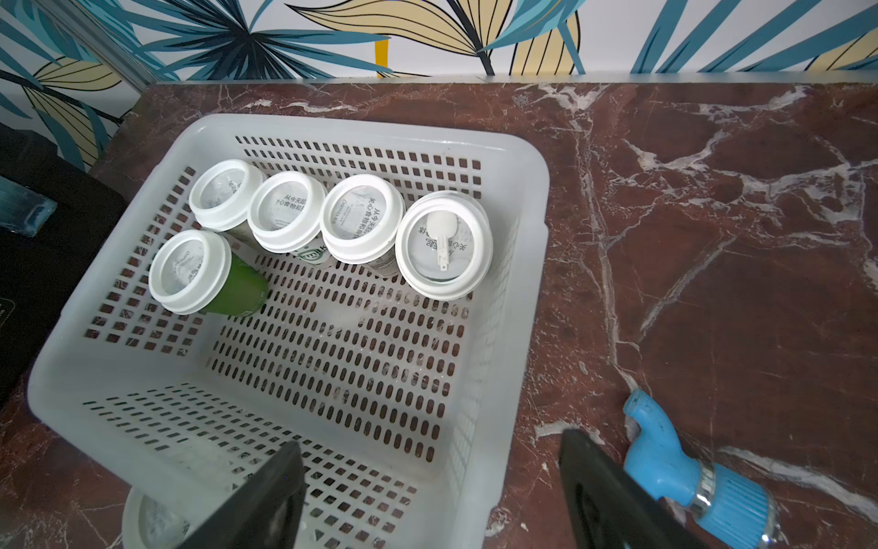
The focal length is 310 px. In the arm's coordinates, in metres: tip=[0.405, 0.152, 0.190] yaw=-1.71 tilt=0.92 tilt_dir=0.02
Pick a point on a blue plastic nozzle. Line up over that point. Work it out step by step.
Blue plastic nozzle: at (665, 456)
Going straight down, the gripper lands at: (463, 438)
Offset right in the image: about 0.124 m
Offset up in the image: about -0.010 m
Image right, in the arm's axes = (cos(yaw), sin(yaw)) = (cos(-1.71), sin(-1.71)) = (-0.139, -0.990)
Image up, in the arm's axes = (-sin(yaw), cos(yaw)) = (0.990, -0.139)
Move = offset right * image right + offset up * image up = 0.124 * (-0.139, -0.990) + (-0.010) * (0.990, -0.139) = (-0.027, -0.121) m
Target = tip + move = (0.405, 0.152) + (-0.027, -0.121) = (0.378, 0.031) m
Distance to move = sqrt((-0.027)^2 + (-0.121)^2) = 0.124 m
Lined up before moving (within 0.02 m)? 0.124 >= 0.02, so no
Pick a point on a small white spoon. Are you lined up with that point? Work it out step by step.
Small white spoon: at (439, 238)
Going straight down, the gripper lands at: (463, 438)
Offset right in the image: about -0.014 m
Offset up in the image: about 0.123 m
Image right, in the arm's axes = (cos(yaw), sin(yaw)) = (cos(-1.71), sin(-1.71)) = (-0.139, -0.990)
Image up, in the arm's axes = (-sin(yaw), cos(yaw)) = (0.990, -0.139)
Move = offset right * image right + offset up * image up = -0.014 * (-0.139, -0.990) + 0.123 * (0.990, -0.139) = (0.124, -0.003) m
Target = tip + move = (0.405, 0.152) + (0.124, -0.003) = (0.529, 0.149) m
Distance to move = sqrt(0.124^2 + (-0.003)^2) = 0.124 m
Lined up (within 0.02 m)? 0.124 >= 0.02, so no
